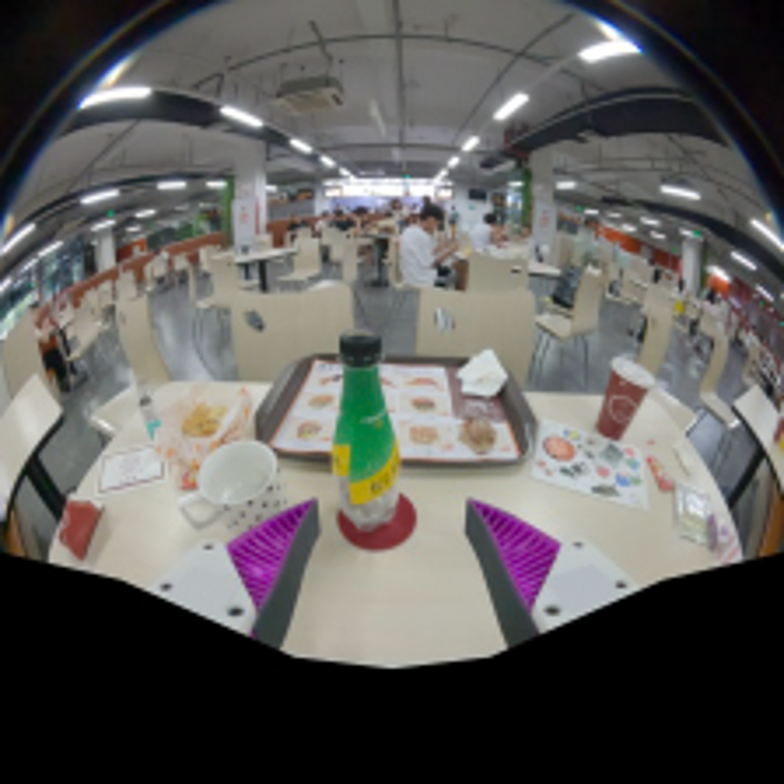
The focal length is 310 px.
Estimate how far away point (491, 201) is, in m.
5.91
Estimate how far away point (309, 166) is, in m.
5.32
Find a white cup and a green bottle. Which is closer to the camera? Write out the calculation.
White cup: pixel (246, 474), depth ≈ 31.6 cm
Green bottle: pixel (369, 449), depth ≈ 23.1 cm
Comparison: 23.1 < 31.6
Closer to the camera: green bottle
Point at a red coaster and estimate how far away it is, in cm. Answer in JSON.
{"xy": [376, 526], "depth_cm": 30.4}
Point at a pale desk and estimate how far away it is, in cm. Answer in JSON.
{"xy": [386, 603], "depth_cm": 23.7}
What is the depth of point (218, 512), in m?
0.24
